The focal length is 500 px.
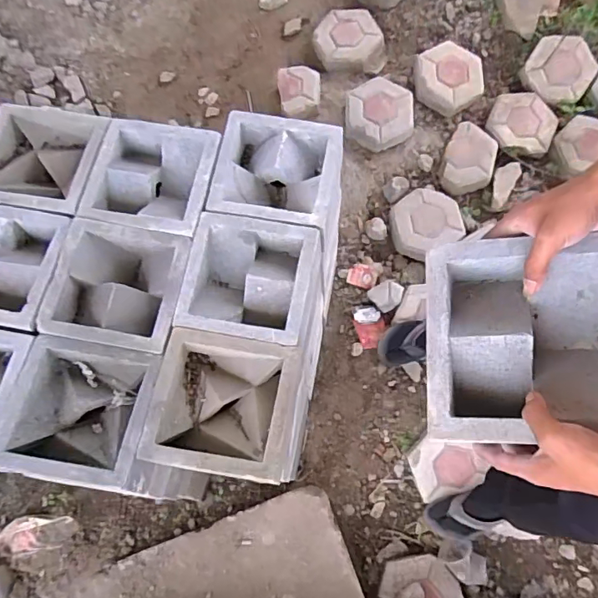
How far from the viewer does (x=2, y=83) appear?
5.381 feet

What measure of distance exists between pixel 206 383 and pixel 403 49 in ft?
4.411

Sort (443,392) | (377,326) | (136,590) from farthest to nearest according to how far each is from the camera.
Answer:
(377,326)
(136,590)
(443,392)

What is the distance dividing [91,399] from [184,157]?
43.2cm

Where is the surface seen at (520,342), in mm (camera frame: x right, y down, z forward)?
(214, 42, 467)

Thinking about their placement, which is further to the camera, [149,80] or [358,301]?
[149,80]

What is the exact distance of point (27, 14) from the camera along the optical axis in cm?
171.1

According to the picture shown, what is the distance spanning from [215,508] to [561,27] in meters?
1.718

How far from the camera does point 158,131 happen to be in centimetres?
92.2

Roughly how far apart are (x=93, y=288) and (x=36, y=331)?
0.368ft

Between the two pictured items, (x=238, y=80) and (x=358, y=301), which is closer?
(x=358, y=301)

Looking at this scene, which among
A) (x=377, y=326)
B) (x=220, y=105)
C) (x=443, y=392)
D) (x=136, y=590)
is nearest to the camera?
(x=443, y=392)

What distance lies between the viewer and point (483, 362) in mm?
487

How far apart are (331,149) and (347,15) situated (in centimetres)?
100.6

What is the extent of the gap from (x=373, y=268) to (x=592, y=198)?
0.995 meters

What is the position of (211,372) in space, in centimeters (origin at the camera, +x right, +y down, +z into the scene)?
(-13.5, 11.7, 79.0)

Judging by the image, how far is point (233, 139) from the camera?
919 millimetres

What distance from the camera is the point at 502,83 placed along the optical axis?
5.181 feet

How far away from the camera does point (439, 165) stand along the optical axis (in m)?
1.496

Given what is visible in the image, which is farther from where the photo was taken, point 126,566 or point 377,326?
point 377,326

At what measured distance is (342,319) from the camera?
139.1 centimetres

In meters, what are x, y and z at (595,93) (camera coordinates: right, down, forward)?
(0.892, -0.613, 1.492)

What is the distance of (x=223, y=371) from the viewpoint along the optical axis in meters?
0.796
